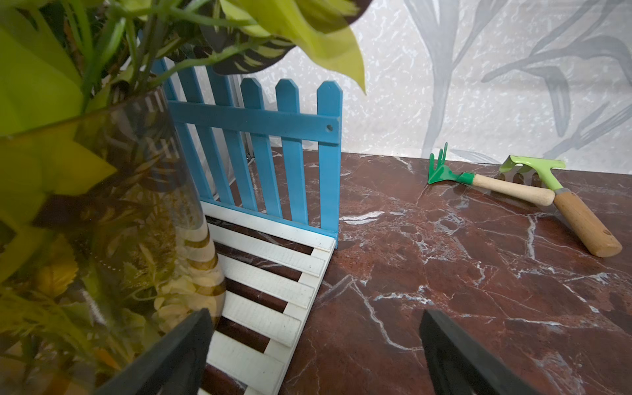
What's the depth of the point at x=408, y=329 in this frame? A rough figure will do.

19cm from the camera.

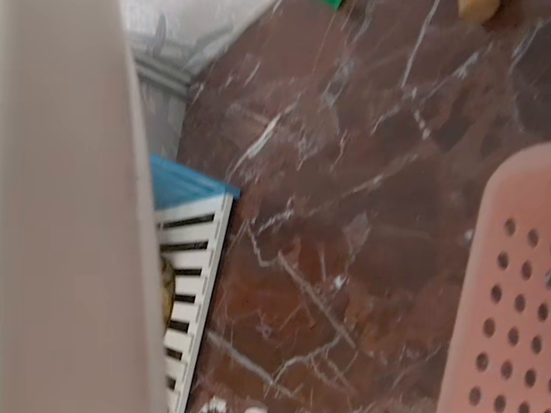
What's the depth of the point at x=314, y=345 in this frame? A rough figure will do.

45cm from the camera.

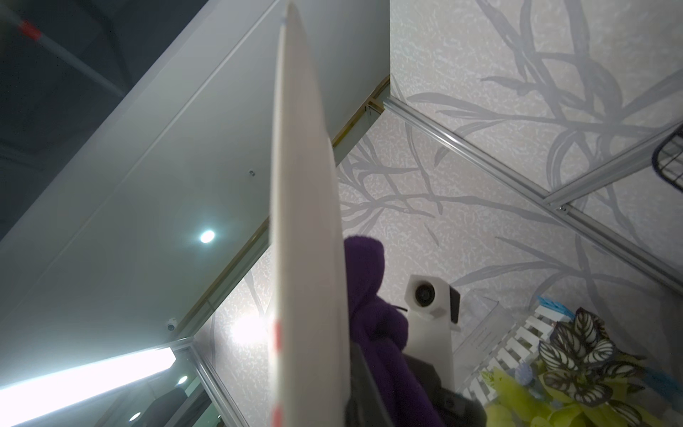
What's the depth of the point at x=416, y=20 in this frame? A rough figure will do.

53cm from the camera.

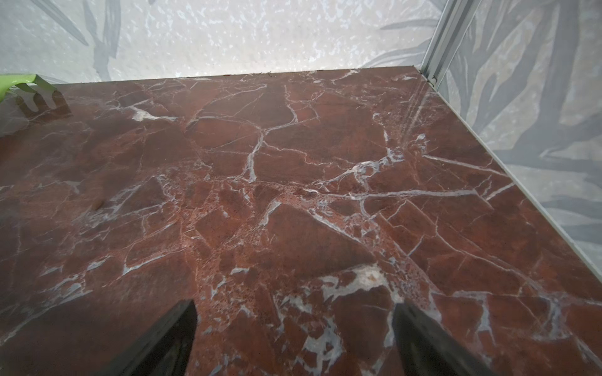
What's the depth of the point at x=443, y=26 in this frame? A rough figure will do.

35cm from the camera.

